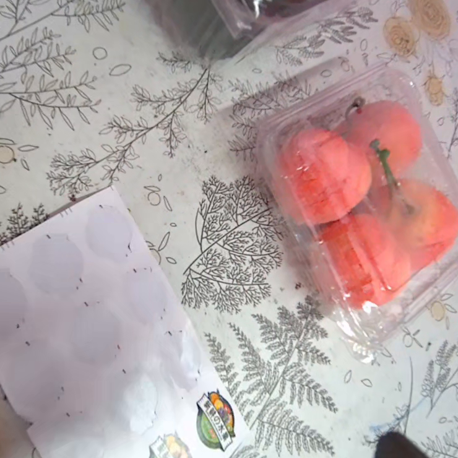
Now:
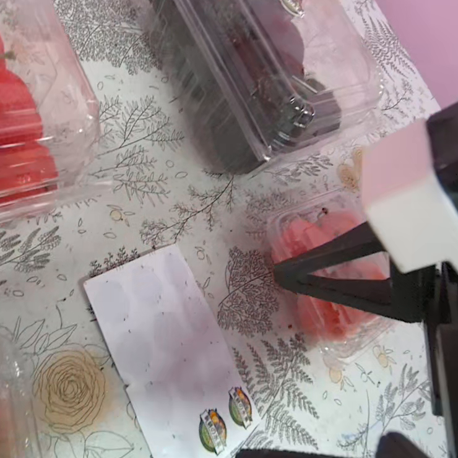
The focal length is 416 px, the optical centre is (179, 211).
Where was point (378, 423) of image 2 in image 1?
[424, 400]
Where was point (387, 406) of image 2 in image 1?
[439, 374]
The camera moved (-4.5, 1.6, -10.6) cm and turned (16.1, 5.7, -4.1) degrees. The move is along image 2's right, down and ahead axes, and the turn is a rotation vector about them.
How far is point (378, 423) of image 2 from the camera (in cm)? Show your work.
Match in image 1: (424, 400)
Lens distortion: small, but non-square pixels can throw off triangulation
Estimated depth ≈ 29.8 cm
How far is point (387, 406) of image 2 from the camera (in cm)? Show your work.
Match in image 1: (439, 374)
Lens distortion: small, but non-square pixels can throw off triangulation
Estimated depth ≈ 30.8 cm
